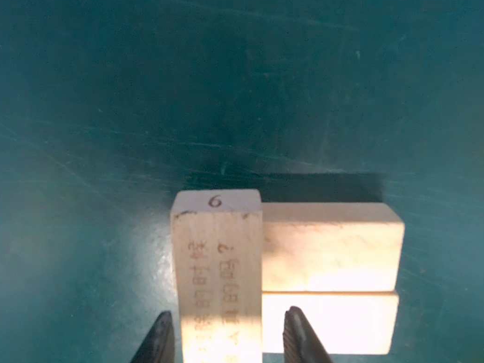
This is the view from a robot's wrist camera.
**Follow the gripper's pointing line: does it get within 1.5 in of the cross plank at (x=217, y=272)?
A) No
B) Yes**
B

